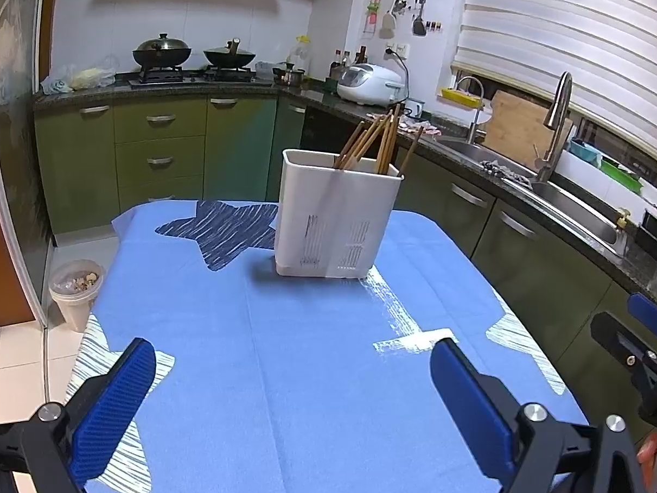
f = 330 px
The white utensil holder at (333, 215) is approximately 13.8 cm in width.
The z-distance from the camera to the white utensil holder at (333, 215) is 39.9 cm.
